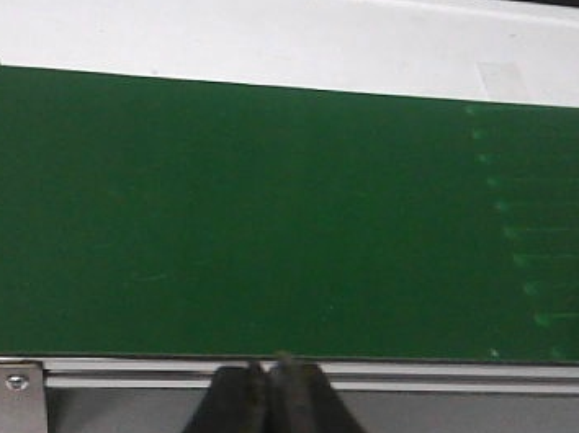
Input: Of pixel x=244, y=72 and pixel x=439, y=389, which is a longer way from the camera?
Output: Pixel x=244, y=72
Input: Say which is more distant from the camera: pixel x=408, y=231 or pixel x=270, y=335.
Output: Pixel x=408, y=231
Input: Estimate the camera's range to pixel x=332, y=188. (in millimeters)
Output: 349 millimeters
Input: How far off is pixel x=313, y=301 from whoever took this picture? (in millimeters)
Output: 308 millimeters
Input: Depth of pixel x=301, y=280 from the viewer? (in millimeters)
Output: 313 millimeters
Input: what's the real distance pixel x=301, y=280 to pixel x=332, y=188
(in millimeters)
Output: 53 millimeters
